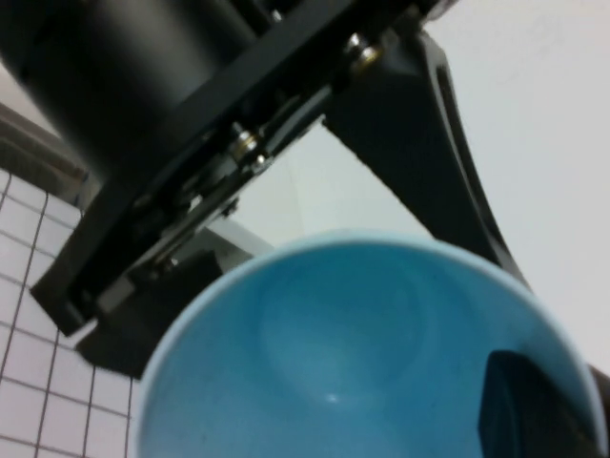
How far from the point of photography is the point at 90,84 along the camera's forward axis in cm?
13.7

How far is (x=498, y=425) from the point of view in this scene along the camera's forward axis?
0.102 meters

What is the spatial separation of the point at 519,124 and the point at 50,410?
1.694ft

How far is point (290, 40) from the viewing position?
11.6cm

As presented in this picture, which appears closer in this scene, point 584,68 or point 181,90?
point 181,90

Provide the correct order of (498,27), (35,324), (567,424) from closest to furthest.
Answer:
1. (567,424)
2. (35,324)
3. (498,27)

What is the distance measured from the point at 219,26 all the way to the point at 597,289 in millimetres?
483

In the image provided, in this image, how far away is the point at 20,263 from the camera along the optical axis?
20.59 inches

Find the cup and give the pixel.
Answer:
(324, 363)

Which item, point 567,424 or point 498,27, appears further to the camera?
point 498,27

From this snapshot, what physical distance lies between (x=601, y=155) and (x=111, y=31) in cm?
52.8

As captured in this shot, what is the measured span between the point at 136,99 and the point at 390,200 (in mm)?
589

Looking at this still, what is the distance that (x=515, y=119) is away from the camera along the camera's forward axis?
60.9 centimetres

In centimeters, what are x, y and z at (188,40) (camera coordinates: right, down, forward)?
(-2.5, -4.5, 13.3)

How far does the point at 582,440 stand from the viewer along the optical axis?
0.267ft

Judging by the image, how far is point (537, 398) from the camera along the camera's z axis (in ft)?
0.304

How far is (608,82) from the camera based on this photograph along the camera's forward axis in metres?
0.563

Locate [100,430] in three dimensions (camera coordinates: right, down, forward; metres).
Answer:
(-0.163, 0.162, 0.481)
